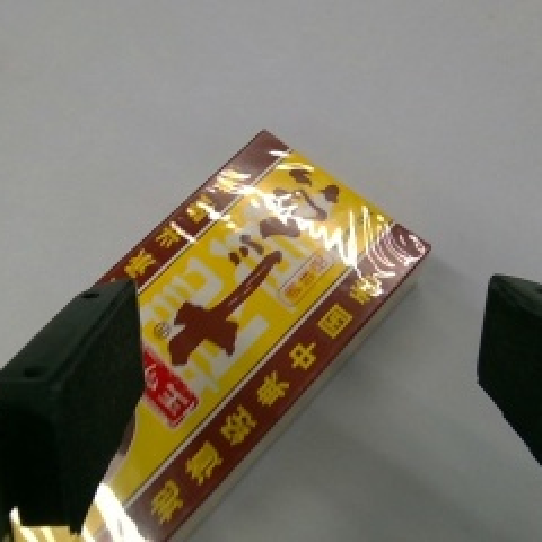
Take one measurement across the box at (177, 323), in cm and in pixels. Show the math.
True size ≈ 5.9 cm
Endpoints: (114, 266), (288, 421)
Size in the image = √((288 − 114)² + (421 − 266)²) = 233 px
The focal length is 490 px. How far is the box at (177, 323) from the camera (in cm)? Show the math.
Depth = focal length × true size ÷ size in the image = 490 × 5.9 ÷ 233 = 12.4 cm
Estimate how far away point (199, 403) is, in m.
0.11
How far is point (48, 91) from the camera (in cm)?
18.9
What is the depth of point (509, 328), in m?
0.09
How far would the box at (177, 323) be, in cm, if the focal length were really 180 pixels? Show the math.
Depth = focal length × true size ÷ size in the image = 180 × 5.9 ÷ 233 = 4.6 cm
